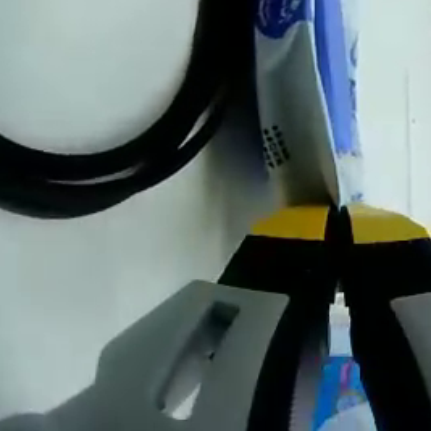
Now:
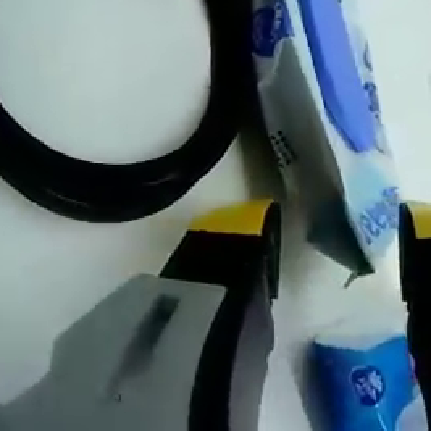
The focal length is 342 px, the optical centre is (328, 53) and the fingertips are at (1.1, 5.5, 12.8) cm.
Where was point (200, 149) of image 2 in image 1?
[164, 140]
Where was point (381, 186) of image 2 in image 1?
[351, 191]
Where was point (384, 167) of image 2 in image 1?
[356, 170]
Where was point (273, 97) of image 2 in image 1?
[275, 86]
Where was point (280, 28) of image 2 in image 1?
[297, 8]
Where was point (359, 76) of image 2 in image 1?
[347, 72]
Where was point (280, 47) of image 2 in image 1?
[293, 30]
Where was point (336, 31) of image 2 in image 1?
[337, 20]
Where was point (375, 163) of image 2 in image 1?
[350, 167]
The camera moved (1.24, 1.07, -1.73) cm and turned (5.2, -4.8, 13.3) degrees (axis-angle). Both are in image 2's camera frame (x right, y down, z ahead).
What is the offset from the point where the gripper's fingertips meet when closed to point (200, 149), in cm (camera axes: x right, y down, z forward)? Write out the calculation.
In image 1: (164, 140)
Lens distortion: significant, but it mostly cancels in the depth
With the camera's turn undone = (164, 140) rotated by (-5.2, 4.8, -13.3) degrees = (221, 203)
Disparity in y = 203 - 149 = 54 px
Pixels from centre = 203 - 53 = 150 px
Depth = (focal length * move down - pixels from centre * move ahead) / disparity = (342 * 1.07 - 150 * (-1.73)) / 54 = (365.94 - (-259.5)) / 54 = 625.44 / 54 = 11.6 cm
Right of the camera: about -4.7 cm
Down from the camera: about 3.5 cm
Offset = (right, down, depth) - fingertips = (-4.7, 3.5, 11.6) - (1.1, 5.5, 12.8) = (-5.8, -2.0, -1.2) cm
Between the fingers? no
